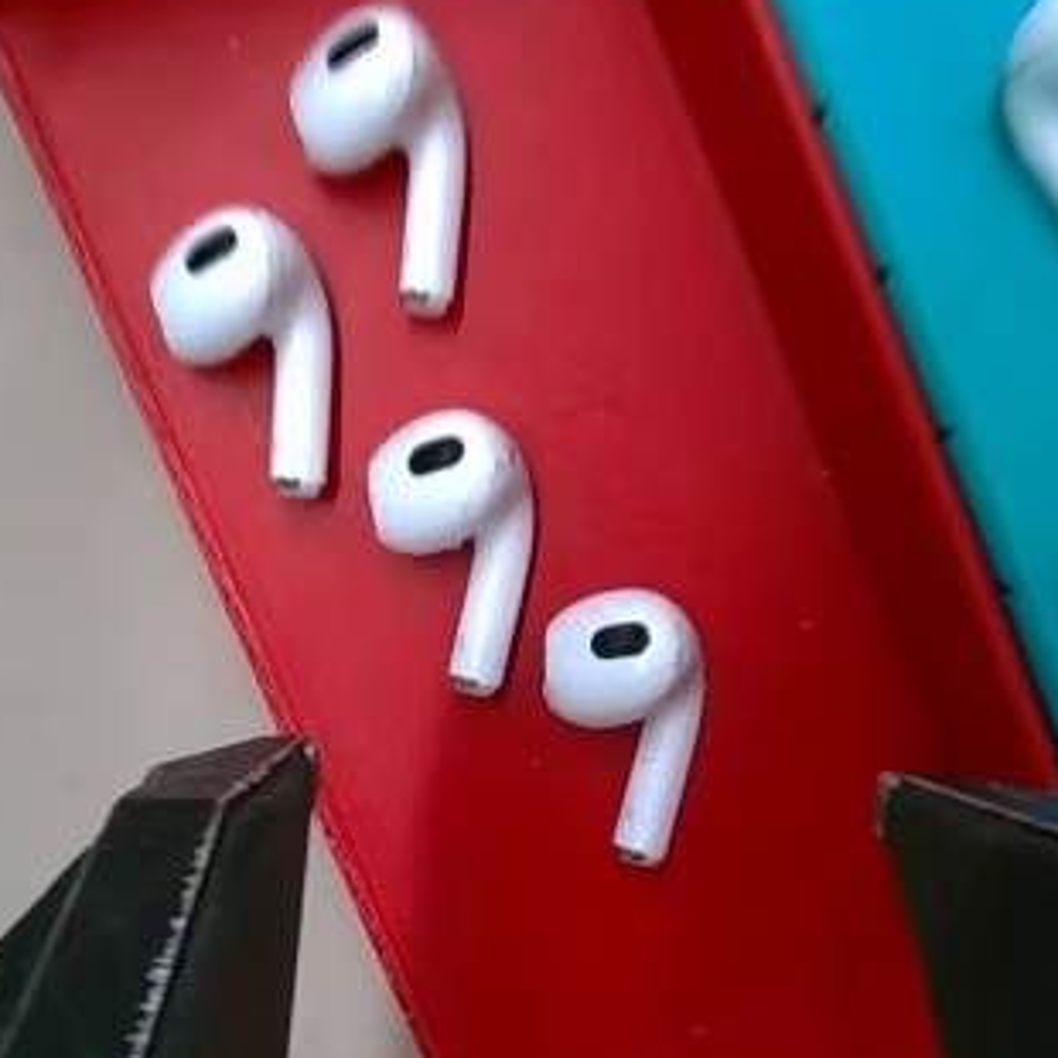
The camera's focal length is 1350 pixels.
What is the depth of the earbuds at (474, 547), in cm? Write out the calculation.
Physical size ≈ 2.5 cm
Edge pixels: (414, 425), (514, 627)
Apparent size = sqrt((514 - 414)^2 + (627 - 425)^2) = 225 px
Depth = focal length * physical size / apparent size = 1350 * 2.5 / 225 = 15.0 cm
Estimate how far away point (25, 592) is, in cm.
15.0
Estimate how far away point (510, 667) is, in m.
0.15
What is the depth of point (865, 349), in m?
0.13
